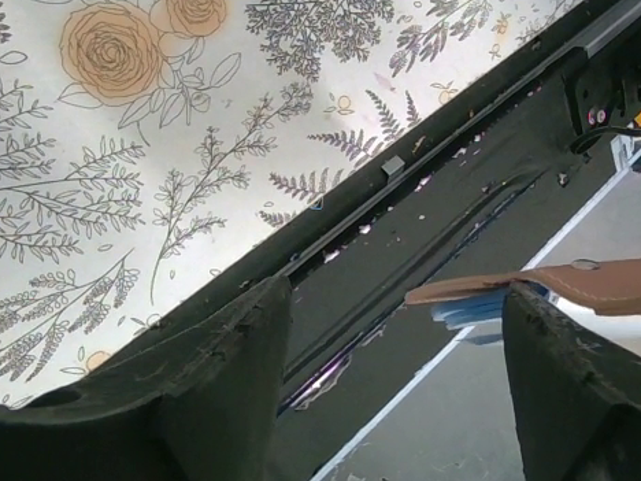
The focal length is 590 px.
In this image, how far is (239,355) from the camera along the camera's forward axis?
0.103m

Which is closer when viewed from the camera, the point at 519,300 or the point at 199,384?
the point at 199,384

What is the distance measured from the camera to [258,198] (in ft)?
1.003

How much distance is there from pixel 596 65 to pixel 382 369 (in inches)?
10.50

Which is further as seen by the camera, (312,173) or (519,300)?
(312,173)

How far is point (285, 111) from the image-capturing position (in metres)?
0.300

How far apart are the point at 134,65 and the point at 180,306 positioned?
0.378ft

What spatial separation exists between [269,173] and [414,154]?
0.099 meters

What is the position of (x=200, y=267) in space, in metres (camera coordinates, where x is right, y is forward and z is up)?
(-0.058, 0.301, -0.013)

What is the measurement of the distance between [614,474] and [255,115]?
0.251 m

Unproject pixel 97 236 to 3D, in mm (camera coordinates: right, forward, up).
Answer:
(-95, 271, 2)

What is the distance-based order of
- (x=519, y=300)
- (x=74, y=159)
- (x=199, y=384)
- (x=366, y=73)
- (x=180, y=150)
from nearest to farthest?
(x=199, y=384), (x=519, y=300), (x=74, y=159), (x=180, y=150), (x=366, y=73)

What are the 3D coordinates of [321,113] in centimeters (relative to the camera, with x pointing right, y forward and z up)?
(0.1, 31.0, 6.7)

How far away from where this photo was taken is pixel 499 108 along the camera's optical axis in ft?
1.259

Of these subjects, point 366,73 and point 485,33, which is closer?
point 366,73

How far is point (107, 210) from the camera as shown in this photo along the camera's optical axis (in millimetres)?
270

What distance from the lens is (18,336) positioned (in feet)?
0.876

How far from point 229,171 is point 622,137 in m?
0.341

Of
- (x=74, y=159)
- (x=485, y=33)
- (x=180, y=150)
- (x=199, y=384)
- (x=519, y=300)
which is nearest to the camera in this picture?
(x=199, y=384)

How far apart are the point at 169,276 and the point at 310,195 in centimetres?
8.3

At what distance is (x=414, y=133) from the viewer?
0.349 m

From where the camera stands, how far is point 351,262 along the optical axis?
1.144 ft

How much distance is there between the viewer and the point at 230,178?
0.295 meters
